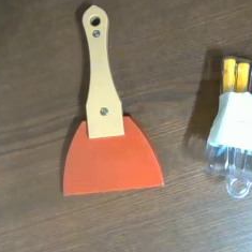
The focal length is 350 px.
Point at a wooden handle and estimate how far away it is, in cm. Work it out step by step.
Position in the image: (107, 128)
Edge pixels: (96, 5), (106, 137)
Size in pixels = √((106 - 96)² + (137 - 5)²) = 132 px
Physical size ≈ 12.9 cm
Distance = focal length · physical size / size in pixels = 350 · 12.9 / 132 = 34.2 cm
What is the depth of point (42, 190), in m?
0.344
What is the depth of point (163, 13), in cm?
36.0
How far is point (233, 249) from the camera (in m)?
0.333
